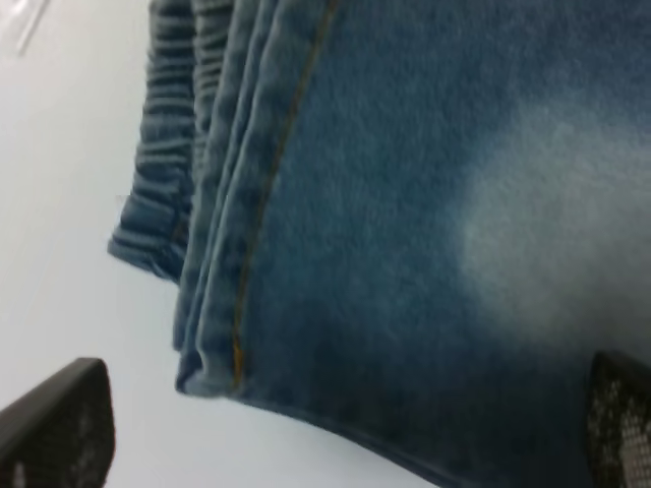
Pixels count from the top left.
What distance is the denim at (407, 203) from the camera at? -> 22.5cm
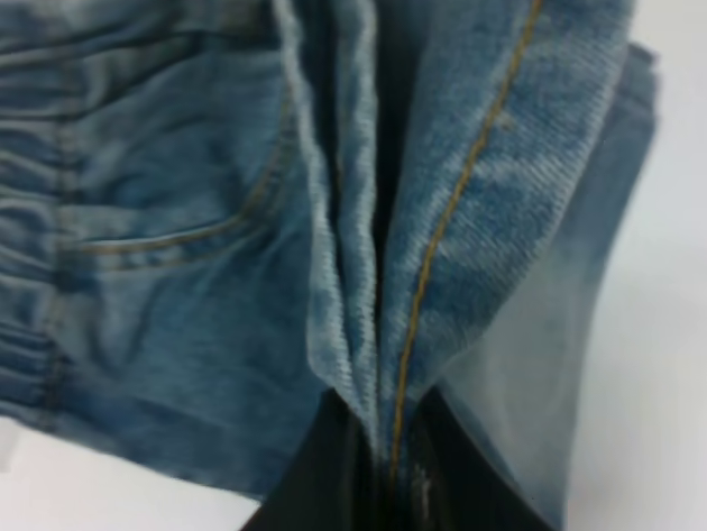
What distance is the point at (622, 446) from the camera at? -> 34.5cm
